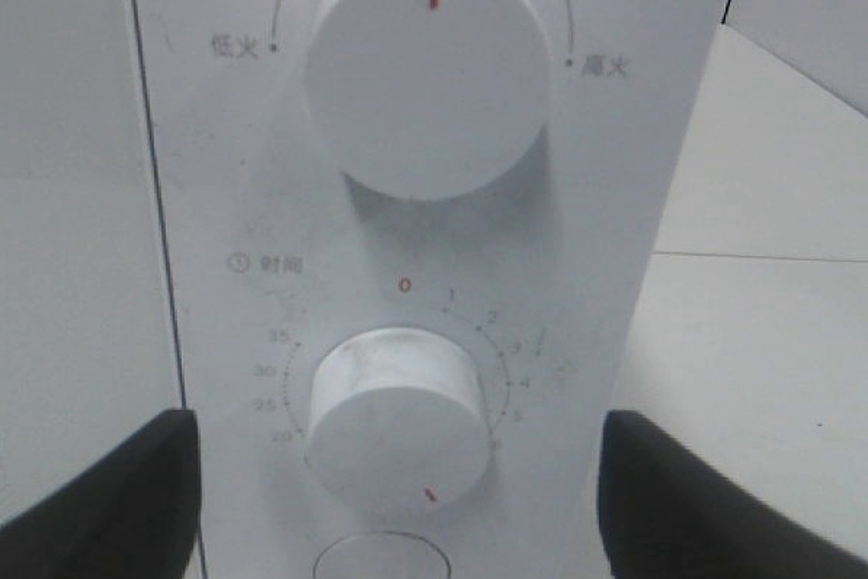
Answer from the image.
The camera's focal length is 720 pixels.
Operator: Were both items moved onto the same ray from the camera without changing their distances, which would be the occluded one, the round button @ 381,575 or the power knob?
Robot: The round button
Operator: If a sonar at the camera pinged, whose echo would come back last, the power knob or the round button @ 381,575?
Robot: The round button
